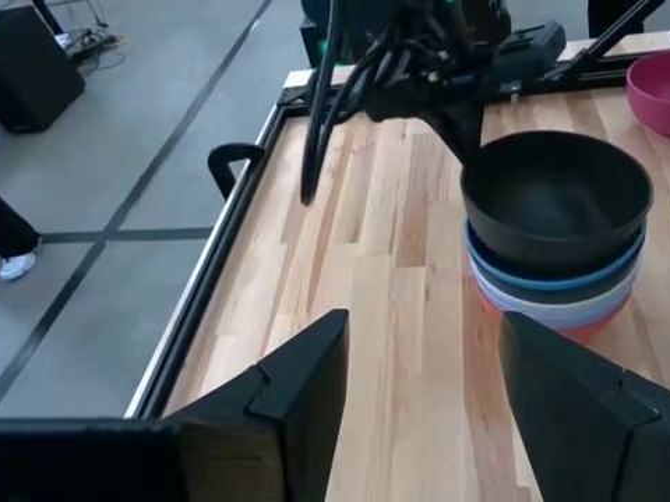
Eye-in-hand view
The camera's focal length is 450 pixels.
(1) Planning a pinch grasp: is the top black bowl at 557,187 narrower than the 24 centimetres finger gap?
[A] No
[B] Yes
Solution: B
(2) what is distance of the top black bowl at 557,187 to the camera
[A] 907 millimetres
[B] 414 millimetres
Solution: B
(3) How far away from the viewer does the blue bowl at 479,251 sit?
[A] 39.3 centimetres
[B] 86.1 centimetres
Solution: A
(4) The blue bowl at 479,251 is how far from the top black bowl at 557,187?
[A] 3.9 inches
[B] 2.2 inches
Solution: A
